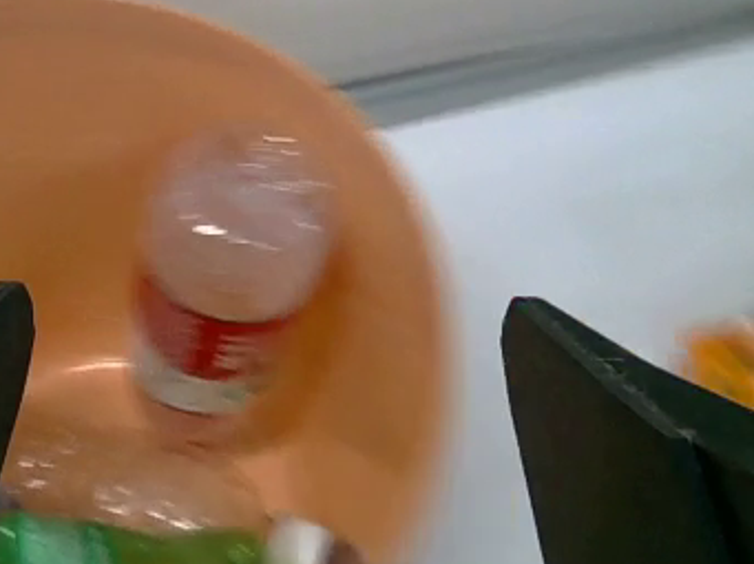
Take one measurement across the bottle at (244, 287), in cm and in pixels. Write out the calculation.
Real size ≈ 5.6 cm
Edges: (141, 280), (311, 293)
Size in the image = √((311 − 141)² + (293 − 280)²) = 170 px
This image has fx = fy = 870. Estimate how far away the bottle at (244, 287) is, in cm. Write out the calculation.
Distance from the camera = focal length × real size / size in the image = 870 × 5.6 / 170 = 28.7 cm
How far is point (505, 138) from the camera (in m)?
0.595
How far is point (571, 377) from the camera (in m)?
0.113
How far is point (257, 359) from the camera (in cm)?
31.0
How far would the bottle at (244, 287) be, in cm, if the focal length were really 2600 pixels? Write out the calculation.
Distance from the camera = focal length × real size / size in the image = 2600 × 5.6 / 170 = 85.6 cm
